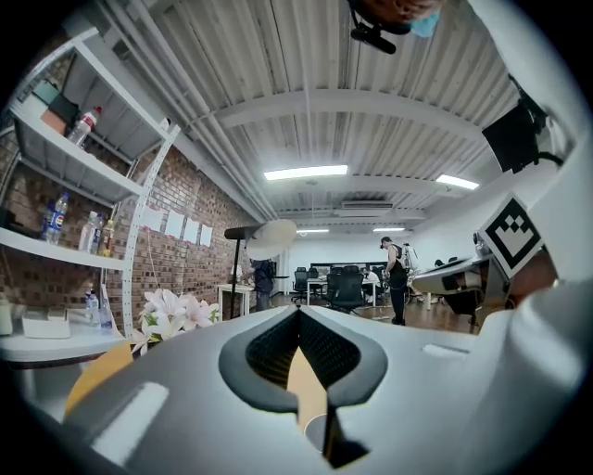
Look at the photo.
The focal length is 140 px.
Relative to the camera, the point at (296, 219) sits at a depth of 4.250 meters.
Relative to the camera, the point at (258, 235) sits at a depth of 0.392 meters.
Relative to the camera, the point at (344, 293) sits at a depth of 2.517 meters.
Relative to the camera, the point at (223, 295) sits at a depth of 2.110 meters.
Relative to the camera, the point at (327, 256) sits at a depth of 4.905 meters.
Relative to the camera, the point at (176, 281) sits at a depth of 1.272 meters.
